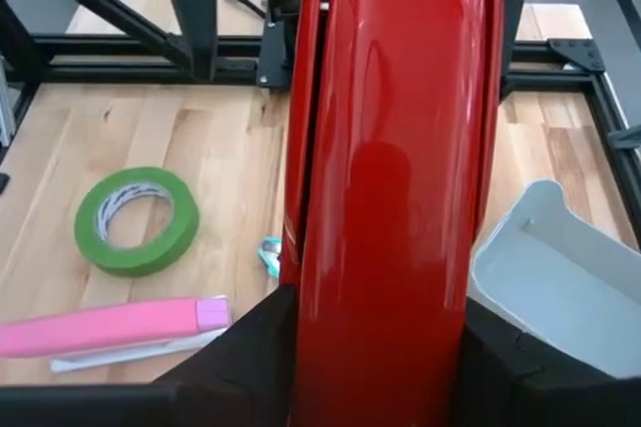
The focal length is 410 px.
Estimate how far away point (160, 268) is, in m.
0.414
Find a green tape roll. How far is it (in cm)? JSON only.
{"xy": [140, 182], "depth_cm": 44.3}
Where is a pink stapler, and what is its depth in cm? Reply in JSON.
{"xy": [126, 332], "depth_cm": 32.5}
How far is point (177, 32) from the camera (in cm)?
58.7
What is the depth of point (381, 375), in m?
0.076
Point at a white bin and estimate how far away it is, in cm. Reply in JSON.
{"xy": [634, 320], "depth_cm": 38.7}
